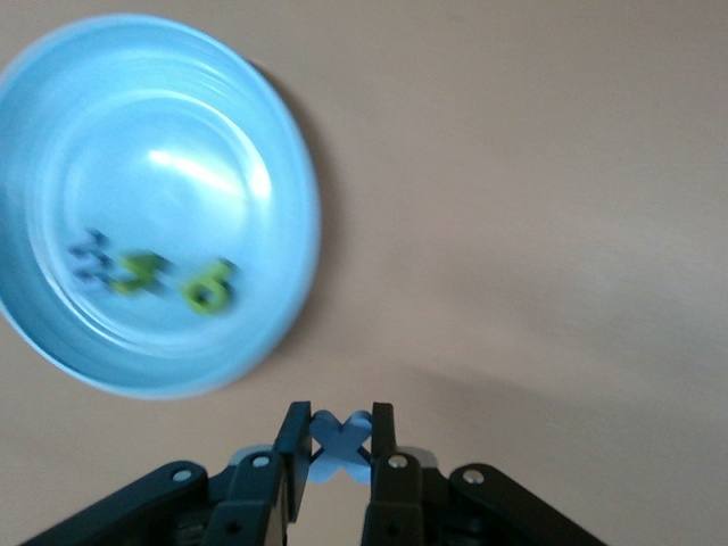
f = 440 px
Q1. Any idea how far the surface at [375, 270] is from the surface at [440, 253]? Answer in inches. Number only.
A1. 1.5

Q2. Where in the image do you see a blue plate, and how far from the camera (in inches)?
A2. [172, 114], 9.6 in

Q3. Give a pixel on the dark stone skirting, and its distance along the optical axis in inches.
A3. No dark stone skirting in view.

Q4. Is the surface at [377, 312] less than 22 in out from the lens? True or false?
A4. True.

